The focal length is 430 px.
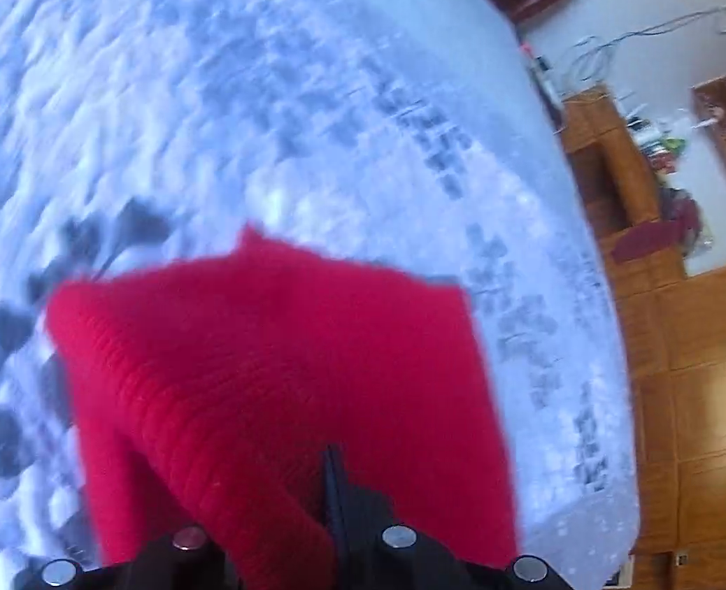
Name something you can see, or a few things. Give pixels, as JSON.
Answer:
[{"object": "red ribbed knitted sweater", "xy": [293, 373]}]

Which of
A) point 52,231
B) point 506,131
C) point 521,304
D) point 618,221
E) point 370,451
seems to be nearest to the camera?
point 52,231

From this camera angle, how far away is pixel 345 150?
323mm

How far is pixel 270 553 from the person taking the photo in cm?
6.9

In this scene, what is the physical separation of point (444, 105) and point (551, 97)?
161.7cm

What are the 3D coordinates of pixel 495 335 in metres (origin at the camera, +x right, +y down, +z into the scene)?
(0.130, 0.036, 0.405)

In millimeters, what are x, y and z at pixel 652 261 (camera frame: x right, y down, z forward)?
(1352, -194, 1671)

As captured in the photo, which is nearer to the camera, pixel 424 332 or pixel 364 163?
pixel 424 332

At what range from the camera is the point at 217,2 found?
270mm

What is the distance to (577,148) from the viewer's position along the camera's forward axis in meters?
2.063

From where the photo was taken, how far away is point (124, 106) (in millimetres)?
179

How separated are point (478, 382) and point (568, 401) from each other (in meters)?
0.284

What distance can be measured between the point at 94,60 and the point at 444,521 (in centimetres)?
31.0

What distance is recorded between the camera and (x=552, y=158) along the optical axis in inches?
36.51

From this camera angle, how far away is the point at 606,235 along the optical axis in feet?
6.102

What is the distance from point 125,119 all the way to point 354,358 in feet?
0.533

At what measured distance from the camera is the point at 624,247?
70.16 inches

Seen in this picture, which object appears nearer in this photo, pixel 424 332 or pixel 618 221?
pixel 424 332
